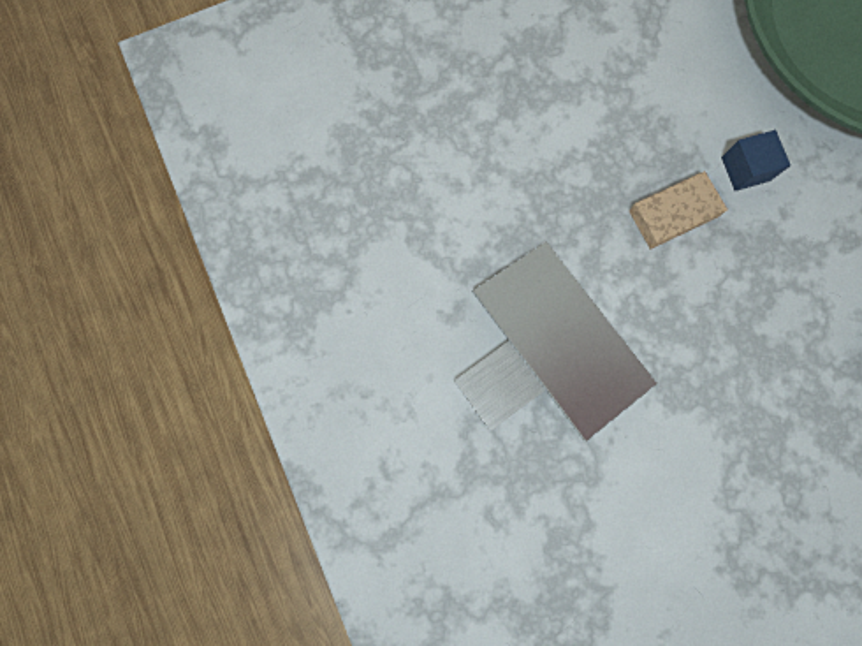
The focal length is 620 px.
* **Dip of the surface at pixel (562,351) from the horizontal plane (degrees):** 10
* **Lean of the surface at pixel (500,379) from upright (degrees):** 90
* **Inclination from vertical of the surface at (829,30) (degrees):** 90
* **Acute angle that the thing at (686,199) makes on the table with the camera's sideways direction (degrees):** 25
